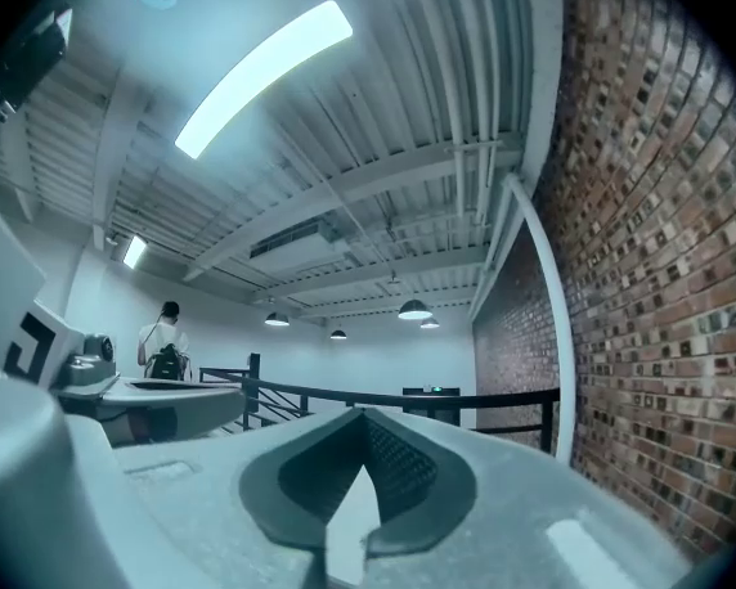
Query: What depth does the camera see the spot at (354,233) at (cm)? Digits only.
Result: 250.3
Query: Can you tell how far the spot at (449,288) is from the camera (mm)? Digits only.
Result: 4635
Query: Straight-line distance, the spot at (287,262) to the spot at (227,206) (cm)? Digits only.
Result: 114.7
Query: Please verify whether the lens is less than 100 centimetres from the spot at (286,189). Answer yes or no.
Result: no
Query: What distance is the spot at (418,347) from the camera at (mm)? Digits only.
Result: 5439
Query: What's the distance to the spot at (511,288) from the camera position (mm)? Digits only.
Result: 2040
